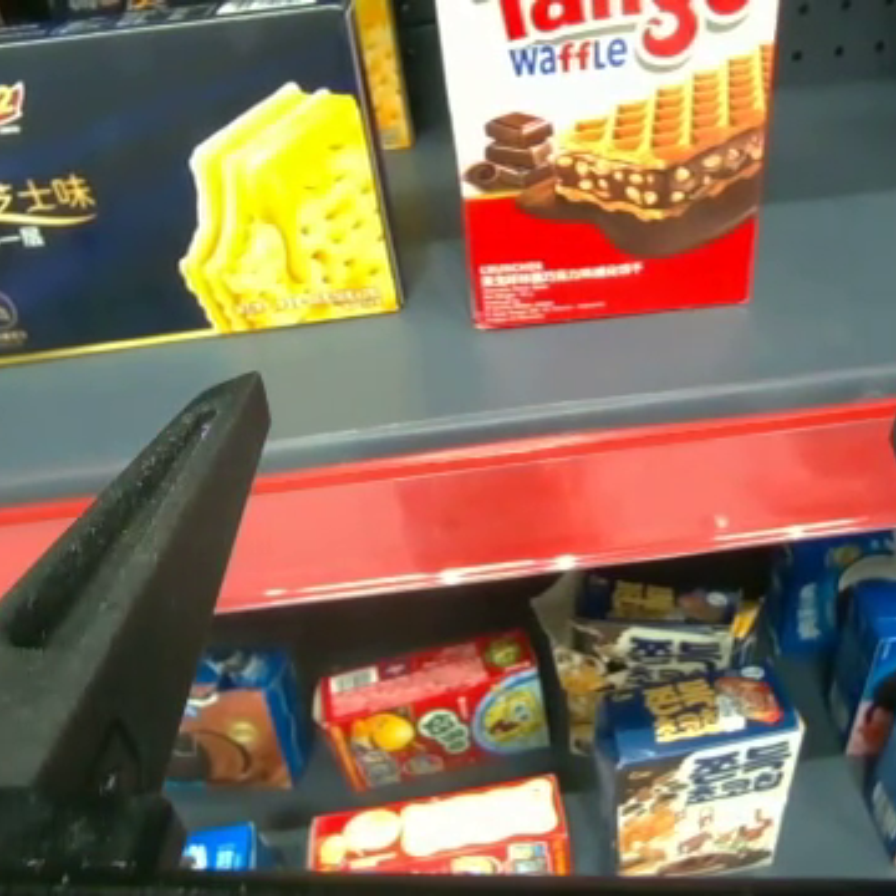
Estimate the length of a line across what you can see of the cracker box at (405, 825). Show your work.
Real size ≈ 16.6 cm
Endpoints: (312, 825), (566, 825)
Size in the image = 566 - 312 = 254 px
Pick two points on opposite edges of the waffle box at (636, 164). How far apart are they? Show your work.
Real size ≈ 9.7 cm
Endpoints: (459, 164), (762, 164)
Size in the image = 762 - 459 = 303 px
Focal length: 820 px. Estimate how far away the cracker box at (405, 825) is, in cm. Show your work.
Depth = focal length * real size / size in the image = 820 * 16.6 / 254 = 53.6 cm
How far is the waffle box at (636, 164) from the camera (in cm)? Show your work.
Depth = focal length * real size / size in the image = 820 * 9.7 / 303 = 26.3 cm
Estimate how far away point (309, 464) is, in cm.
25.5
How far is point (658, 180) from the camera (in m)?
0.26
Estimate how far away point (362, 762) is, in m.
0.61
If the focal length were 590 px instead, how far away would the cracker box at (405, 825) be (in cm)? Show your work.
Depth = focal length * real size / size in the image = 590 * 16.6 / 254 = 38.6 cm
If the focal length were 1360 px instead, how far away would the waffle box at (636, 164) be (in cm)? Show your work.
Depth = focal length * real size / size in the image = 1360 * 9.7 / 303 = 43.5 cm
